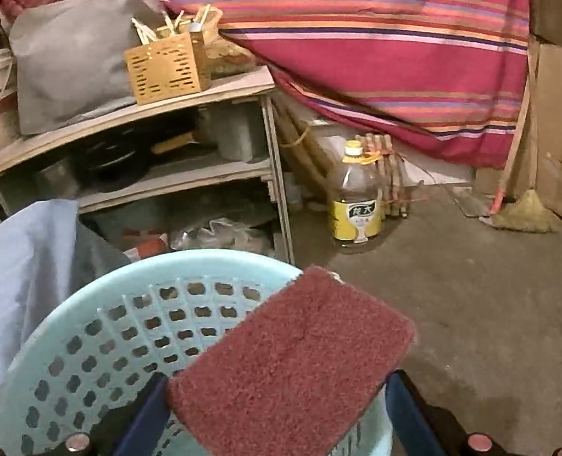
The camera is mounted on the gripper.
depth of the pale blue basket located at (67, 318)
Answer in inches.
8.6 inches.
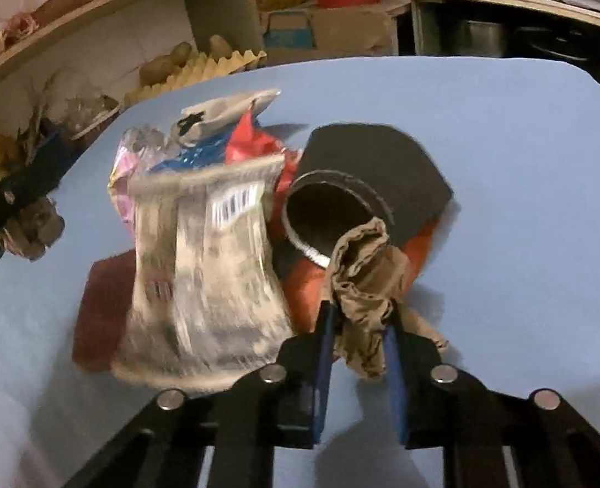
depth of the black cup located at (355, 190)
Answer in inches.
6.0 inches.
